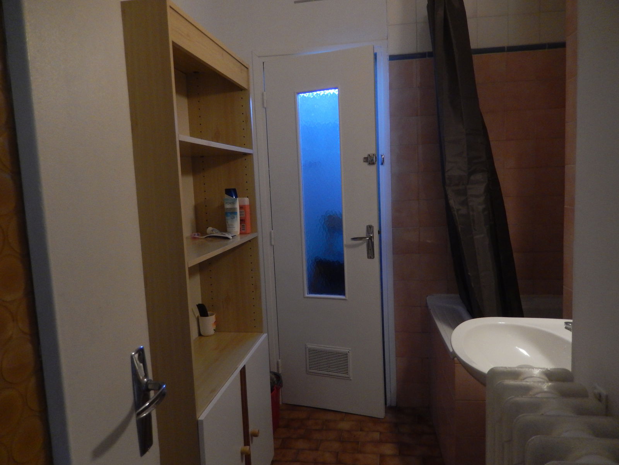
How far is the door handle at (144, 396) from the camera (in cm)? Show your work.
Edge pixels: (140, 346), (148, 450)
True size: about 17.5 cm
Size in the image = sqrt((148 - 140)^2 + (450 - 346)^2) = 104 px
Focal length: about 450 px
Depth = focal length * true size / size in the image = 450 * 17.5 / 104 = 75.7 cm
